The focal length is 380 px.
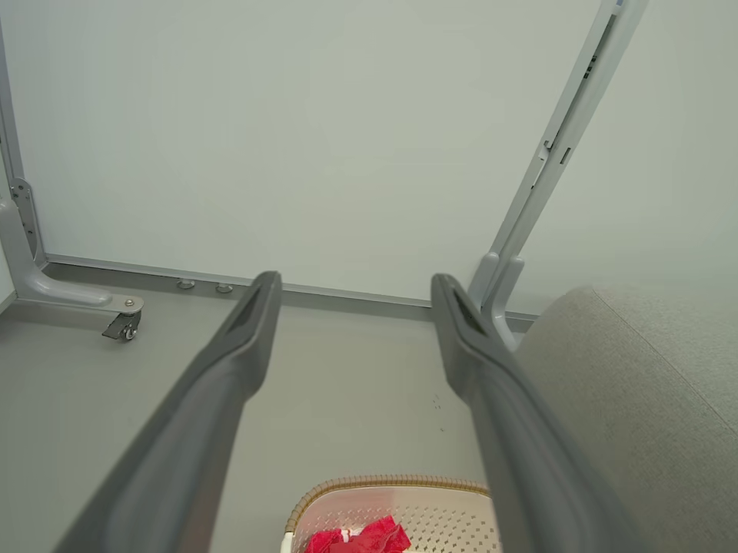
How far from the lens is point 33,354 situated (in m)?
0.61

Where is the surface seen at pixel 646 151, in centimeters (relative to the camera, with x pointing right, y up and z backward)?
(58.2, 26.3, -79.9)

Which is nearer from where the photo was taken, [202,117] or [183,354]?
[202,117]

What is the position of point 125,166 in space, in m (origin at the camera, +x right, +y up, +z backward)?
(-0.441, 0.201, -0.643)

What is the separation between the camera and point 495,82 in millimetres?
675

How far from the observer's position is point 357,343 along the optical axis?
33.64 inches

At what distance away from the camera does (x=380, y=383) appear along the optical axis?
776 mm

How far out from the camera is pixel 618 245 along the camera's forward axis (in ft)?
3.05

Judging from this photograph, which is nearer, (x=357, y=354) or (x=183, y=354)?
(x=183, y=354)

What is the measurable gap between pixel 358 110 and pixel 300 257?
0.32 m

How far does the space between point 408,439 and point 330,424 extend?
0.14 meters

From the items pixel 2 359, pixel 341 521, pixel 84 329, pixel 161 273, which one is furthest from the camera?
pixel 161 273

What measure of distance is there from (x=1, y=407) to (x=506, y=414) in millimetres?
770

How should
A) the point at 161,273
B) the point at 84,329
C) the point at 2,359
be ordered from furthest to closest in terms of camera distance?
the point at 161,273
the point at 84,329
the point at 2,359

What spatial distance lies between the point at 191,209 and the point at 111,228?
0.17m

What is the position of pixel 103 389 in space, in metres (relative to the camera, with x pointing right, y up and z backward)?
(-0.446, -0.192, -0.601)

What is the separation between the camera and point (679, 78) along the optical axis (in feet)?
2.36

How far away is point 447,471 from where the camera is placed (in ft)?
2.15

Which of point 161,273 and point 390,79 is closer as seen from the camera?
point 390,79

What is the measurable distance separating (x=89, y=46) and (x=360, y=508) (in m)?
0.77

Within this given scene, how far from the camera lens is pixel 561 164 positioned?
0.79m

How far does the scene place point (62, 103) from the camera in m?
0.57

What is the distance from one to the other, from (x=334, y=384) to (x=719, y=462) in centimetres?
55.8
